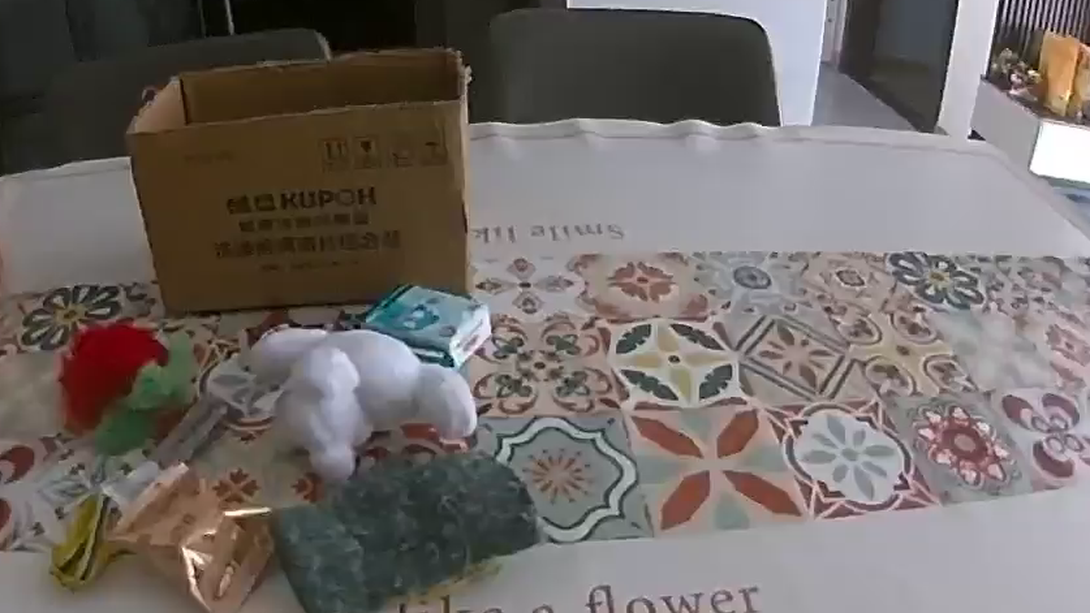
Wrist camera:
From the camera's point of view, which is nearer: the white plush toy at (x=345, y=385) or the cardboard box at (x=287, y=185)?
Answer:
white plush toy
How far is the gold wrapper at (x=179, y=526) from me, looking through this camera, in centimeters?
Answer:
38.7
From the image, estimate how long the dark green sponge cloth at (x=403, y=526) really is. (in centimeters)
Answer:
12.4
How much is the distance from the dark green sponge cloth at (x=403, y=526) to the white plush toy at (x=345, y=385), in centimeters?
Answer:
8.8
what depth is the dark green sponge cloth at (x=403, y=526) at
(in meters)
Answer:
0.396
